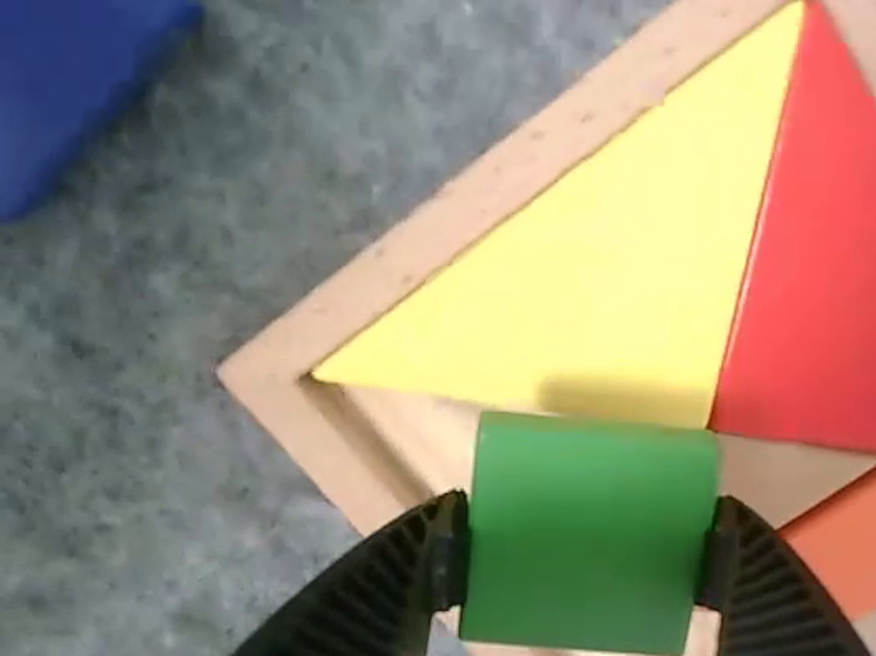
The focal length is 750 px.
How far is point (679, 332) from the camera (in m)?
0.139
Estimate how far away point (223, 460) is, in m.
0.152
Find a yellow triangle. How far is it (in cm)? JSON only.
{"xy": [592, 306], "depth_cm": 13.7}
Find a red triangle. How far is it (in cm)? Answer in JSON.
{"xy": [866, 347], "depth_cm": 14.0}
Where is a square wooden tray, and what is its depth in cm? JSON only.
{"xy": [378, 449], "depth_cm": 14.7}
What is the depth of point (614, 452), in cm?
11.7
